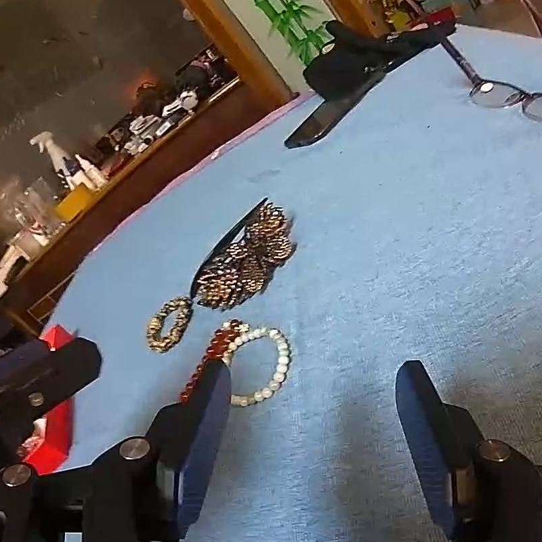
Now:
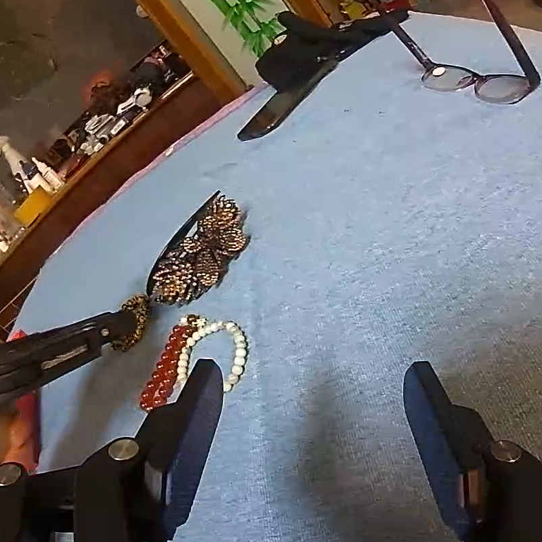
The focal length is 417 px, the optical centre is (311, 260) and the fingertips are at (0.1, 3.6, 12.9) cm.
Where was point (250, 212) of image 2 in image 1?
[296, 220]
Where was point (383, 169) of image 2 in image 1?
[430, 183]
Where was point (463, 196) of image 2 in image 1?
[509, 214]
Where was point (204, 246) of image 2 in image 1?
[250, 253]
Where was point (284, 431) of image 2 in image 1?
[322, 439]
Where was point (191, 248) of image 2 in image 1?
[237, 254]
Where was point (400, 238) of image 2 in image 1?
[445, 254]
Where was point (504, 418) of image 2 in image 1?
[539, 438]
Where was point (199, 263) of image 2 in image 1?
[245, 269]
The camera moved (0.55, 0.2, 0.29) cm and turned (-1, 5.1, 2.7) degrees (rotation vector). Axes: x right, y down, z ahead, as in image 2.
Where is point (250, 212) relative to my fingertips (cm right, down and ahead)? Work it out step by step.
Match in image 1: (296, 220)
Lens distortion: small
Without the rotation = (296, 220) rotated by (1, -5.1, -2.7) degrees = (257, 214)
Parallax in x = 257 - 250 = 7 px, too small to triangulate
Depth ~ 36.0 cm
Right of the camera = (x - centre x) * depth / focal length = (250 - 311) * 36.0 / 417 = -5.3 cm
Down from the camera = (y - centre y) * depth / focal length = (212 - 260) * 36.0 / 417 = -4.1 cm
Offset = (right, down, depth) - fingertips = (-5.3, -4.1, 36.0) - (0.1, 3.6, 12.9) = (-5.4, -7.7, 23.1) cm
Is that point where the fingertips would close? no
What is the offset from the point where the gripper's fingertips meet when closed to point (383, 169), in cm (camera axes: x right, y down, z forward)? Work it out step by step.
Match in image 1: (430, 183)
Lens distortion: small
Without the rotation = (430, 183) rotated by (1, -5.1, -2.7) degrees = (387, 173)
Parallax in x = 387 - 383 = 4 px, too small to triangulate
Depth ~ 28.6 cm
Right of the camera ~ 5.1 cm
Down from the camera ~ -6.5 cm
Offset = (right, down, depth) - fingertips = (5.1, -6.5, 28.6) - (0.1, 3.6, 12.9) = (5.0, -10.1, 15.7) cm
Is that point where the fingertips would close? no
